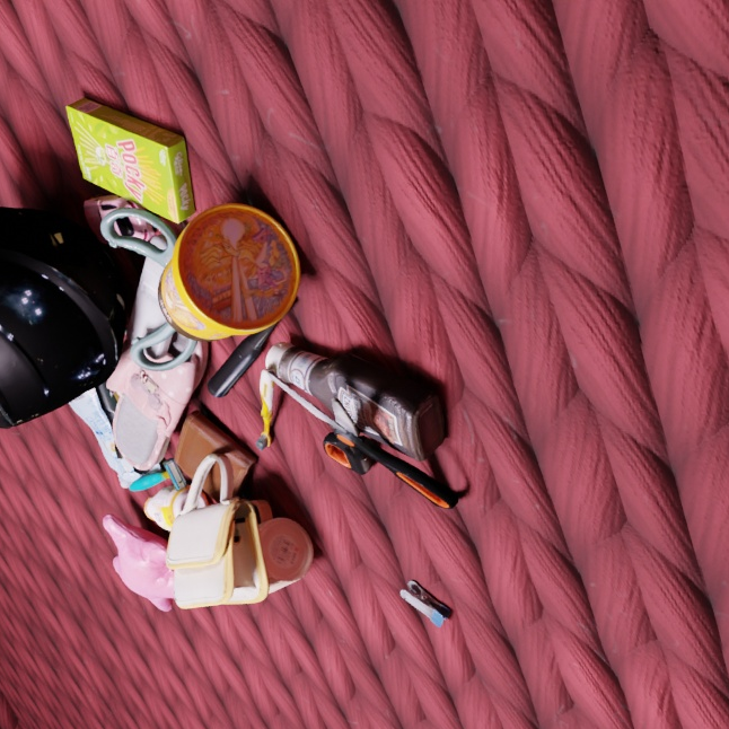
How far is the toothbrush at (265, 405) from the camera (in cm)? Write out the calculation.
Edges: (269, 372), (265, 449)
True span across the line of sight ≈ 8.1 cm
Span in the image = sqrt((269 - 265)^2 + (449 - 372)^2) = 77 px
Focal length ≈ 1040 px
Depth = focal length * true span / span in the image = 1040 * 8.1 / 77 = 109.4 cm
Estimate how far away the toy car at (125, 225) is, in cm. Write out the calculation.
Edges: (87, 221), (159, 232)
True span across the line of sight ≈ 7.9 cm
Span in the image = sqrt((159 - 87)^2 + (232 - 221)^2) = 73 px
Depth = focal length * true span / span in the image = 1040 * 7.9 / 73 = 112.5 cm
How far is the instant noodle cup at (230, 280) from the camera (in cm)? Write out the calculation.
Edges: (162, 274), (301, 273)
True span across the line of sight ≈ 13.1 cm
Span in the image = sqrt((301 - 162)^2 + (274 - 273)^2) = 139 px
Depth = focal length * true span / span in the image = 1040 * 13.1 / 139 = 98.0 cm
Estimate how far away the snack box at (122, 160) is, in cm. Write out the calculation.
Edges: (66, 106), (194, 212)
True span across the line of sight ≈ 16.8 cm
Span in the image = sqrt((194 - 66)^2 + (212 - 106)^2) = 166 px
Depth = focal length * true span / span in the image = 1040 * 16.8 / 166 = 105.3 cm
